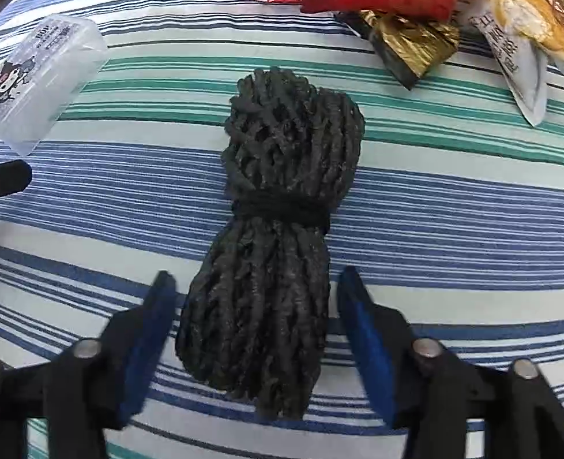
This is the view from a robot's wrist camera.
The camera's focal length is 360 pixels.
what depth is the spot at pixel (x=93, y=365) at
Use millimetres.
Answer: 68 millimeters
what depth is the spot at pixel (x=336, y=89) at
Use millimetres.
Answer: 166 millimeters
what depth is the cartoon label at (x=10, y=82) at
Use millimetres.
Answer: 156 millimeters
